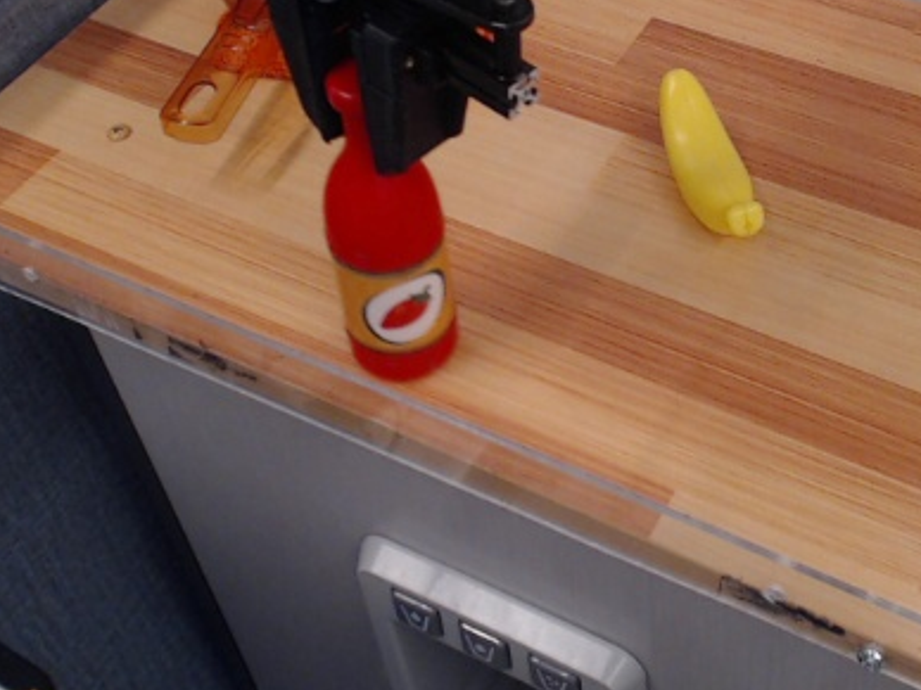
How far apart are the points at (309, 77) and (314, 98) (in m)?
0.007
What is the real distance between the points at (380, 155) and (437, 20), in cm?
4.5
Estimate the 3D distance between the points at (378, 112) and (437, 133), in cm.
2.6
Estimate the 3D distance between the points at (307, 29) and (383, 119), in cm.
3.0
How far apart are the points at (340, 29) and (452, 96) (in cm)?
3.3
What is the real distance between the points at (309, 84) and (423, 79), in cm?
4.1
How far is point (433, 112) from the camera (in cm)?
36.4
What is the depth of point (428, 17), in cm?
32.9
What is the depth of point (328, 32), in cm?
36.0
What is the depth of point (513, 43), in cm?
31.9
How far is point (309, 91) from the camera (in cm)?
36.7
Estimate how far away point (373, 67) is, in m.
0.336
